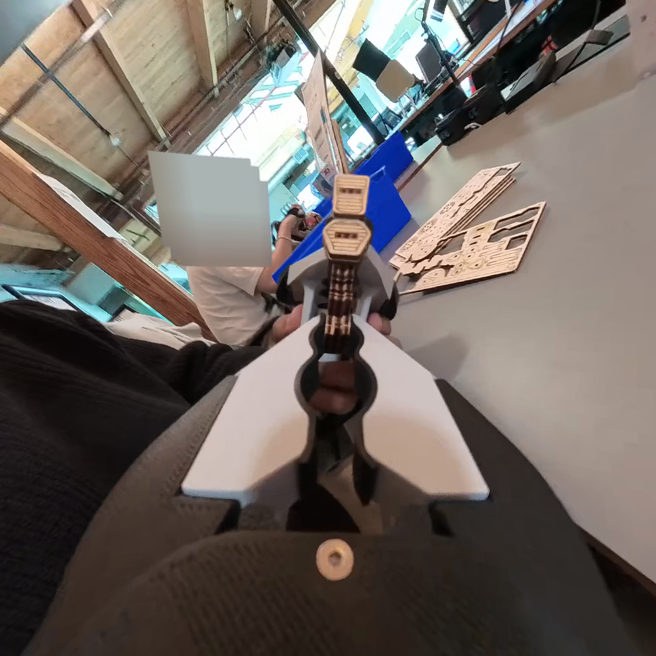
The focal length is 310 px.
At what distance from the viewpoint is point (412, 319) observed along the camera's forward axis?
1.095ft

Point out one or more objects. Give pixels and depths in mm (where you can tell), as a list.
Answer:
- blue bin (371, 214)
- grey table (568, 355): 172 mm
- white shirt (226, 298): 1223 mm

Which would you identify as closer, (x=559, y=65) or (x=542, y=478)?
(x=542, y=478)

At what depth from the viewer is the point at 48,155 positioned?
11.814 feet

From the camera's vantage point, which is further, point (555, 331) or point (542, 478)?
point (555, 331)

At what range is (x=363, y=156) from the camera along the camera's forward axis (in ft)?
16.046

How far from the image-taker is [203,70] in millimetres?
5083

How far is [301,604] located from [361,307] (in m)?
0.151

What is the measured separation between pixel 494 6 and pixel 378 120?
214.9cm

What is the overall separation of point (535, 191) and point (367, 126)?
159.0 cm

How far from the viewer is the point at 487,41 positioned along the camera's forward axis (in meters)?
2.116

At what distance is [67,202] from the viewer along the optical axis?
64.60 inches

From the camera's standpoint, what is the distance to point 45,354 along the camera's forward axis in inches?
10.92

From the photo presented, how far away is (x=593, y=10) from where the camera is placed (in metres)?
1.575

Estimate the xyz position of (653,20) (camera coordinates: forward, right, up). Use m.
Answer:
(0.292, 0.300, 0.281)

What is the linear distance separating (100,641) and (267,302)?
1.274 m

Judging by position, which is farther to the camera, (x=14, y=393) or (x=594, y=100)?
(x=594, y=100)

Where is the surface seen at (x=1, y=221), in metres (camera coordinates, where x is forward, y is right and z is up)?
(3.990, -3.945, 1.281)
